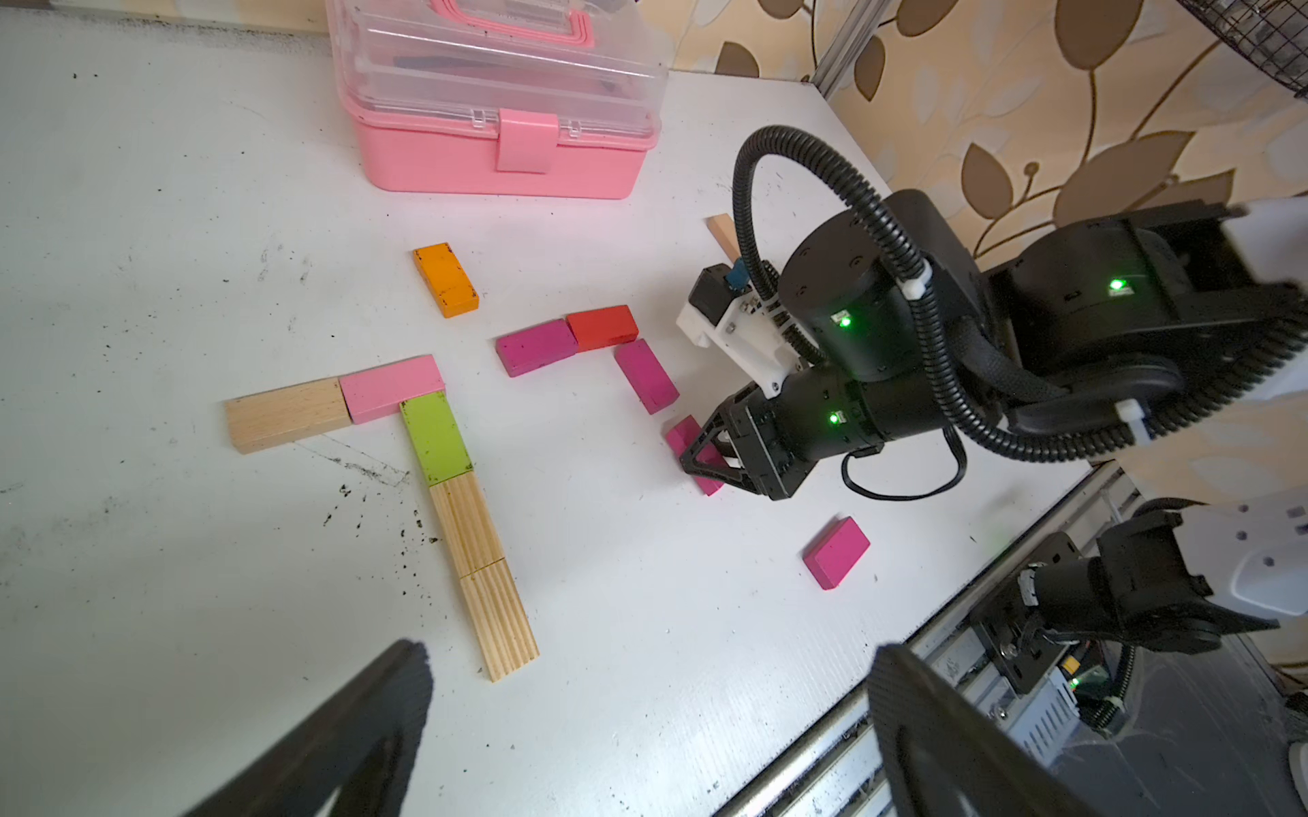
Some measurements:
1. How far should the jaws open to grab the wooden block at pixel (283, 415)?
a: 6.2 cm
b: 3.3 cm
c: 21.1 cm
d: 11.4 cm
b
